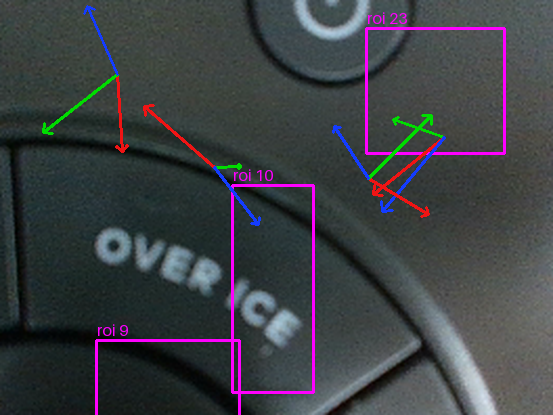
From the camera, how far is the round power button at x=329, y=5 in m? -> 0.048 m
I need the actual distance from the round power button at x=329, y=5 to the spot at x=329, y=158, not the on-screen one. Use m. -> 0.011 m
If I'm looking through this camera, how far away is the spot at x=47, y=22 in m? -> 0.047 m
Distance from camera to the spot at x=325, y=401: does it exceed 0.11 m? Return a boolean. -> False
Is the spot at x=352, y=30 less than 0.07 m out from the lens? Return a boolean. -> True
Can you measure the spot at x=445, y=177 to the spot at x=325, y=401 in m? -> 0.019 m
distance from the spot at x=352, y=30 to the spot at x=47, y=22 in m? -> 0.022 m
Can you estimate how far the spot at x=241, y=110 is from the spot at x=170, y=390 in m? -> 0.021 m
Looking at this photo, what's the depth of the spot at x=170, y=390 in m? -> 0.046 m
